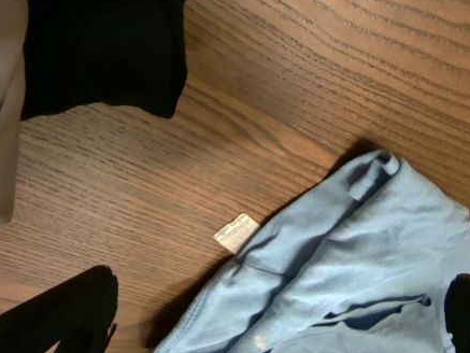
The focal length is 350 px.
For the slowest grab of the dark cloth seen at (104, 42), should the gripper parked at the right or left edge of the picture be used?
right
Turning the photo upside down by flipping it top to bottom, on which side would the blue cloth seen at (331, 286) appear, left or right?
right
